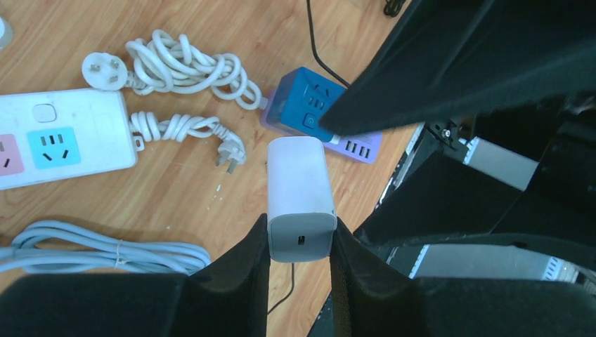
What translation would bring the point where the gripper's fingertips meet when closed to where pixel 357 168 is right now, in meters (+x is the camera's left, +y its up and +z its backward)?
(-0.078, 0.023, -0.286)

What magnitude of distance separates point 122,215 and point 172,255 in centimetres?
7.0

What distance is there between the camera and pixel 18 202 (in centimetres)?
28.5

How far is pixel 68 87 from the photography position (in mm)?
292

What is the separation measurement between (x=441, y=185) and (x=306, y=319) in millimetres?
331

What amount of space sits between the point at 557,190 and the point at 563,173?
0.45 inches

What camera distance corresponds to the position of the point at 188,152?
0.343 metres

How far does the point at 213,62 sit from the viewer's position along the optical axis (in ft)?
1.028

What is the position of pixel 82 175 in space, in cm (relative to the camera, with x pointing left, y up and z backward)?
(20.7, -0.4, -28.1)

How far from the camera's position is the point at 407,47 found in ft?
0.348

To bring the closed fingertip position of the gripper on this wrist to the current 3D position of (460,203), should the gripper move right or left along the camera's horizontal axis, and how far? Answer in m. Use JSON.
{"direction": "right", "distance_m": 0.085}

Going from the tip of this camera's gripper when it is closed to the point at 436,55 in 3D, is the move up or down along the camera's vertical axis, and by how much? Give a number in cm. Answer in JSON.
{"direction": "up", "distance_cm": 5.6}

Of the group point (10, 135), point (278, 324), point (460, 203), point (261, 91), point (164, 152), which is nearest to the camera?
point (460, 203)

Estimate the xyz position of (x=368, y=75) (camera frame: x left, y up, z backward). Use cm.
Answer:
(-2.3, 3.3, -10.5)

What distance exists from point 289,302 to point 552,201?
34.0 centimetres

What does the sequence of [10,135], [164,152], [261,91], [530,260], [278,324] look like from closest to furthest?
[10,135] < [164,152] < [261,91] < [278,324] < [530,260]

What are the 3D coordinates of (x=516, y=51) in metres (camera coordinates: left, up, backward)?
(-0.062, 0.035, -0.087)

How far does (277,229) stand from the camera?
11.9cm

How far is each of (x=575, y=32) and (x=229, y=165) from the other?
32.5cm

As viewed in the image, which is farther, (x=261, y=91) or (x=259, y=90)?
(x=261, y=91)

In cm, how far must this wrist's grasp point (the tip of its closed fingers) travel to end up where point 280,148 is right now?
3.4

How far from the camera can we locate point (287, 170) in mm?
125

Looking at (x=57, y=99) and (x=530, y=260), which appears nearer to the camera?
(x=57, y=99)

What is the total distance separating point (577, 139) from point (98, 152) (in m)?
0.345

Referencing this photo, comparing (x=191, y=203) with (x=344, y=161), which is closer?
(x=191, y=203)

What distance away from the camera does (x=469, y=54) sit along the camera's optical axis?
0.306 feet

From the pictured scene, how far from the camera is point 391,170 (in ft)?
1.508
